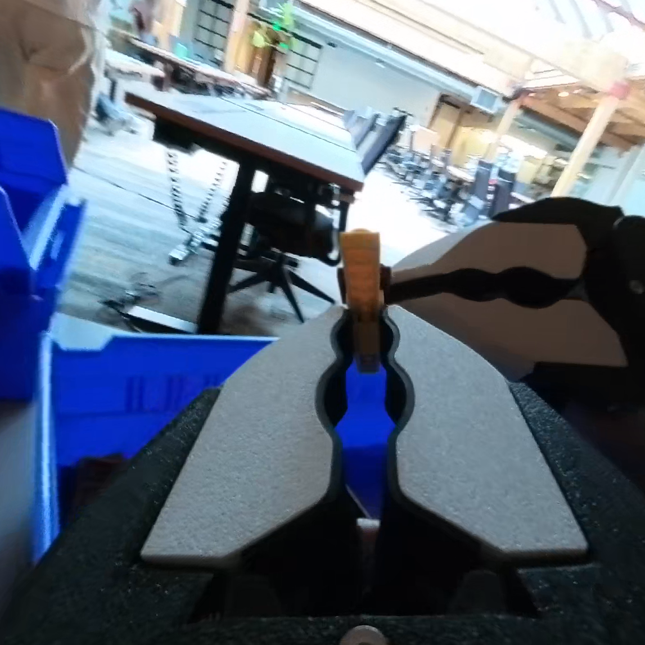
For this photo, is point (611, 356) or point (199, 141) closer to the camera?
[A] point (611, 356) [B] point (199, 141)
A
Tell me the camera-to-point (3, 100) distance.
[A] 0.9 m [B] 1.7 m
B
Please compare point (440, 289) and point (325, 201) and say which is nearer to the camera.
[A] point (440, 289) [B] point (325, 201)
A
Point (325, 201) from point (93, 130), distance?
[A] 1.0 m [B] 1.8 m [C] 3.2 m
C
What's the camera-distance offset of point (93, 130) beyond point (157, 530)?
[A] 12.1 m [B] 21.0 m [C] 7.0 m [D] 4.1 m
D
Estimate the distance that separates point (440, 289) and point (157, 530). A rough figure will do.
0.1 m.
